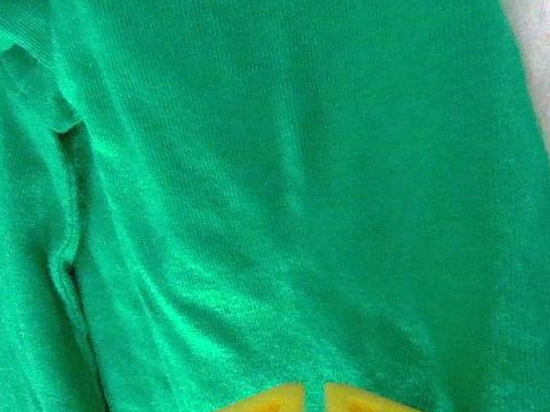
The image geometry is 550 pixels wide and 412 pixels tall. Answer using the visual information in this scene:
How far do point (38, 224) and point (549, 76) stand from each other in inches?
5.75

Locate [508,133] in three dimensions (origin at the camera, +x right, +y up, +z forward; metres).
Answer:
(0.041, 0.013, 0.077)

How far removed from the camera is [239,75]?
0.321 ft

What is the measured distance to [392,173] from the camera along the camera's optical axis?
0.09 m

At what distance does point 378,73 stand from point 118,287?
9.9 centimetres

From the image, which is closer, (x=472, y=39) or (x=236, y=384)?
(x=472, y=39)

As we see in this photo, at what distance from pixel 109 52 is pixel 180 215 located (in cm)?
4.1

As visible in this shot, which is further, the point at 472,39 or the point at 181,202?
the point at 181,202

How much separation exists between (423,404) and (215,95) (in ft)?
0.26

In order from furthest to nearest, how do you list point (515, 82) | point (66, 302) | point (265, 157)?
point (66, 302)
point (265, 157)
point (515, 82)

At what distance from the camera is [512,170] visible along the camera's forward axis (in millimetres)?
77

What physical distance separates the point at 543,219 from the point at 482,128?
0.02 m

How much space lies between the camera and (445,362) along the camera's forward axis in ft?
0.28

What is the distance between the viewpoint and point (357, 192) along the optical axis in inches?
3.59

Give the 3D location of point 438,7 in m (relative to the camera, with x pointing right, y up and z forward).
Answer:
(0.029, 0.035, 0.081)

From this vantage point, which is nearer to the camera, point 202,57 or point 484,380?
point 484,380

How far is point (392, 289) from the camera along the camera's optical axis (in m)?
0.09

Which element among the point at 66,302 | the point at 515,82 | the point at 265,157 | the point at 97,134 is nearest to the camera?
the point at 515,82

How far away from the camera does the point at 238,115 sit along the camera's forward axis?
0.327ft

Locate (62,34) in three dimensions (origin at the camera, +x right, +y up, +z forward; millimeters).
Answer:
(-52, 42, 118)

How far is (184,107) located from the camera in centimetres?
10.3

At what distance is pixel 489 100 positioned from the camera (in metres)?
0.08
